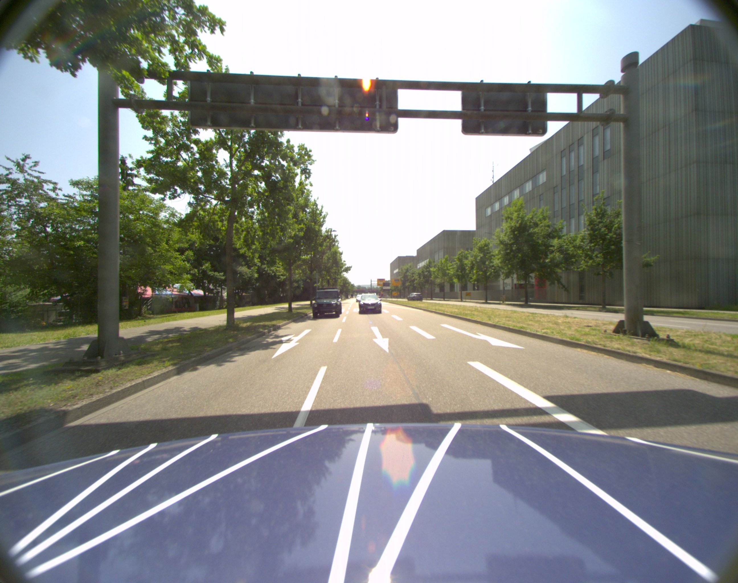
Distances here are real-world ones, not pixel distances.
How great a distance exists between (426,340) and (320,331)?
16.5 ft

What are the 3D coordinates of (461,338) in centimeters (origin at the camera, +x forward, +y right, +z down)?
(890, 314, 150)

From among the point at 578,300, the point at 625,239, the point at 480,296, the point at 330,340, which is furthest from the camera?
the point at 480,296

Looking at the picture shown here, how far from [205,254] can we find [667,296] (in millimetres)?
45490

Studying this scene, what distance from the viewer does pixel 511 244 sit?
29.4 m

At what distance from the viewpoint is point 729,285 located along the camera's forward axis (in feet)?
69.8

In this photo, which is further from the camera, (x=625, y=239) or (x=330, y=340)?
(x=330, y=340)

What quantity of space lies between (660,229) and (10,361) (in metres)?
39.8

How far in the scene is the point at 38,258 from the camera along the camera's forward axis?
49.4ft

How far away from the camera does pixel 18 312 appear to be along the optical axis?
12.2 m

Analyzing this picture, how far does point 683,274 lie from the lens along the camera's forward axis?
21998mm

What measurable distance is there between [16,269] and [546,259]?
4513 cm

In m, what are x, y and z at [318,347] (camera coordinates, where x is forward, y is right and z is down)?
(8.29, -1.66, 1.69)

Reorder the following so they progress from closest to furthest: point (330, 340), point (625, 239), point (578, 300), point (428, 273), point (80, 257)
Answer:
point (625, 239), point (330, 340), point (80, 257), point (578, 300), point (428, 273)

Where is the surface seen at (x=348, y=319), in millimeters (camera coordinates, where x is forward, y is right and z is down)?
(16642, -1420, 1605)

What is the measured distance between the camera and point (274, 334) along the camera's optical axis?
435 inches

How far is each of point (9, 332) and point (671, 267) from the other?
44665 millimetres

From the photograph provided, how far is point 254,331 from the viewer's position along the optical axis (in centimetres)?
1090

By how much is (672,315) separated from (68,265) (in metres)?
36.4

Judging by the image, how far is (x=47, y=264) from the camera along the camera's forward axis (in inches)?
621

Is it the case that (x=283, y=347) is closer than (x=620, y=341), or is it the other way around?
(x=620, y=341)

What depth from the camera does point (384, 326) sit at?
41.4 feet

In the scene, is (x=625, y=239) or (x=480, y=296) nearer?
(x=625, y=239)
